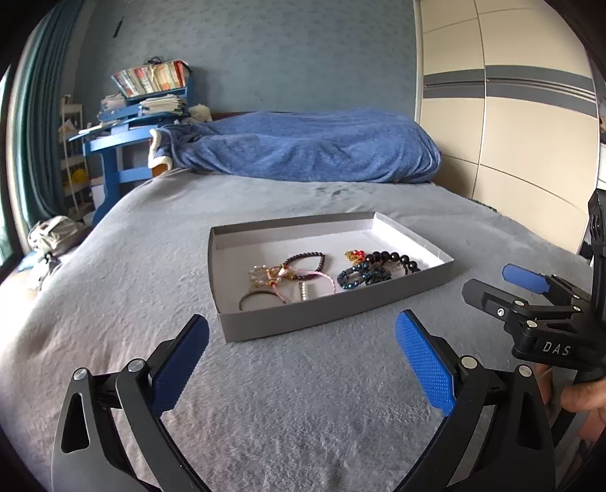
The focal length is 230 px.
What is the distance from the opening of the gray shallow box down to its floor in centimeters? 3.3
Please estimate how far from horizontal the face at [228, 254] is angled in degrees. 2
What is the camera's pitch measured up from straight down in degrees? 63
